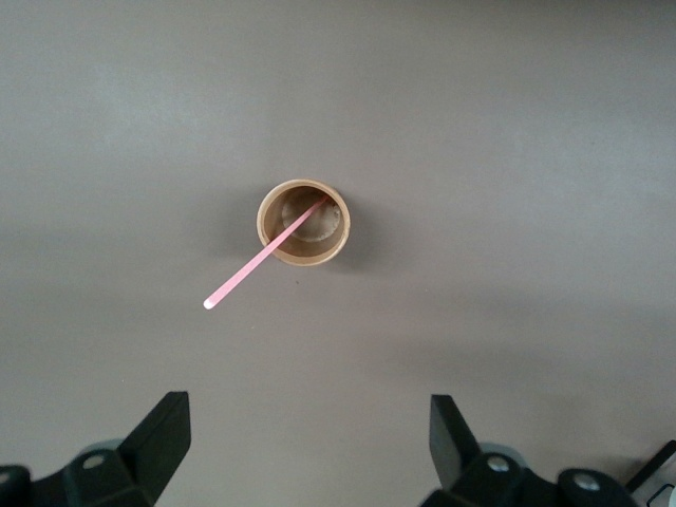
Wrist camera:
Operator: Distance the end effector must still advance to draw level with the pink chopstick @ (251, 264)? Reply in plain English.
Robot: The approach-axis offset between the TCP and the pink chopstick @ (251, 264) is 16.3 cm.
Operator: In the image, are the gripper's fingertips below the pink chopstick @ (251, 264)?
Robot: Yes.
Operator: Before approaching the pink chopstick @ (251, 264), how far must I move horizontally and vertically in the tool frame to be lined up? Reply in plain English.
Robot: The in-plane displacement from the gripper axis to the pink chopstick @ (251, 264) amounts to 5.7 cm left and 3.4 cm up.
